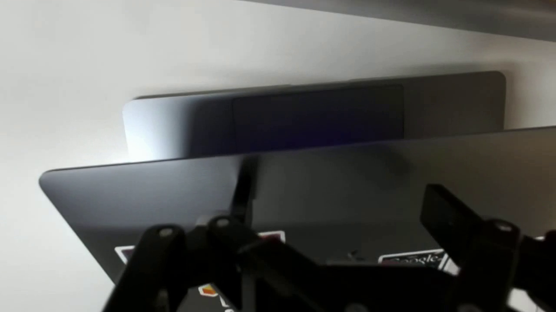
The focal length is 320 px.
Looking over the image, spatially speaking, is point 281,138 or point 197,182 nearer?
point 197,182

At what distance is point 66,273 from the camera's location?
0.273m

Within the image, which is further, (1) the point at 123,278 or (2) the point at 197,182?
(2) the point at 197,182

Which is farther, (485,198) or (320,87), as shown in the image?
(320,87)

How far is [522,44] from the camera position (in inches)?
10.18

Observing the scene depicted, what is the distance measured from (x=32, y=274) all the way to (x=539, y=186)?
0.374m

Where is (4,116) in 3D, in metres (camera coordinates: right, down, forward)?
(-0.211, -0.032, 0.245)

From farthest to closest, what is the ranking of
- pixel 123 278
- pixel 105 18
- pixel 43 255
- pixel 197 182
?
pixel 43 255 > pixel 105 18 > pixel 197 182 > pixel 123 278

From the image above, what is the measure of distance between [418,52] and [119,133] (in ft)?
0.806

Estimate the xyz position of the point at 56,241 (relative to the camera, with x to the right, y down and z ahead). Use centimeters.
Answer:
(-18.7, 7.1, 26.7)

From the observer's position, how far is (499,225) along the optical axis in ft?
0.378

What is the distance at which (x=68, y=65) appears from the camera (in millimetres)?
240

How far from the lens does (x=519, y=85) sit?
26.5cm

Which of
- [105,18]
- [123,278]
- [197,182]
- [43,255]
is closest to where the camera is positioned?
[123,278]

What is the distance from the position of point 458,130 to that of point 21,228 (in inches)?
14.56

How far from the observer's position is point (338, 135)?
0.259 m

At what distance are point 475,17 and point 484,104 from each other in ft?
0.226

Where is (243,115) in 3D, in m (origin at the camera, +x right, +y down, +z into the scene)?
(-0.028, -0.034, 0.251)

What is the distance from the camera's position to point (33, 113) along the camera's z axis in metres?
0.246

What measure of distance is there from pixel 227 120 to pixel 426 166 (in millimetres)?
150

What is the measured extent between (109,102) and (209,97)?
77mm

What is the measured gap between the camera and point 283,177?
15.9 cm

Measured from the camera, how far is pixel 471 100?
26.0 cm
